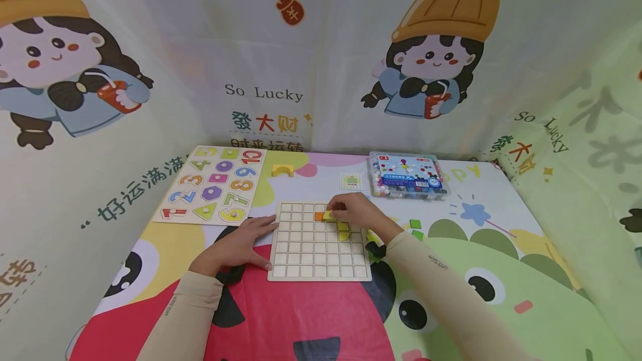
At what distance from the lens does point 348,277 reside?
49.7cm

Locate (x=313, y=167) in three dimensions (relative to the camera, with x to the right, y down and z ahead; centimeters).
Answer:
(-2.7, -4.4, 70.7)

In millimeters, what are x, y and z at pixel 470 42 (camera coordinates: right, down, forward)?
(329, -341, 514)

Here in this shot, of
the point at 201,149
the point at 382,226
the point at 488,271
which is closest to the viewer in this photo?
the point at 382,226

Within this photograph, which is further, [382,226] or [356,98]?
[356,98]

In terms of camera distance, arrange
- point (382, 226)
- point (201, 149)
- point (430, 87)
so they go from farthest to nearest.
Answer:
point (201, 149) > point (430, 87) > point (382, 226)

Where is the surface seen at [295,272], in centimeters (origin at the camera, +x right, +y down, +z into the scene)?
(-5.7, 22.0, 49.6)

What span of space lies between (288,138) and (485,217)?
2.063 feet

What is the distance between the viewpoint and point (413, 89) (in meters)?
0.611

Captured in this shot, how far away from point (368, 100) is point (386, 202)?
0.319m

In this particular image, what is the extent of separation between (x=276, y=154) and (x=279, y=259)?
1.210 feet

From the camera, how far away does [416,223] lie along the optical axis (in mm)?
593

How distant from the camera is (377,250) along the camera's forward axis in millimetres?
482

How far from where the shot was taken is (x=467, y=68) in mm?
568

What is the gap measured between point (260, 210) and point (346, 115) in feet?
1.274

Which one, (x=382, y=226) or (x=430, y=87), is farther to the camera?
(x=430, y=87)

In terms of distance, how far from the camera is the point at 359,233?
0.565m

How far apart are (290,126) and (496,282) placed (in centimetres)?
68.5

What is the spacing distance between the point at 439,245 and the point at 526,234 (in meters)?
0.240

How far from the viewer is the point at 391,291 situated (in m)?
0.487

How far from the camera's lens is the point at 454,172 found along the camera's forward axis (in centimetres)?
72.6

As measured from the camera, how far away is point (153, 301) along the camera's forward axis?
0.433 metres
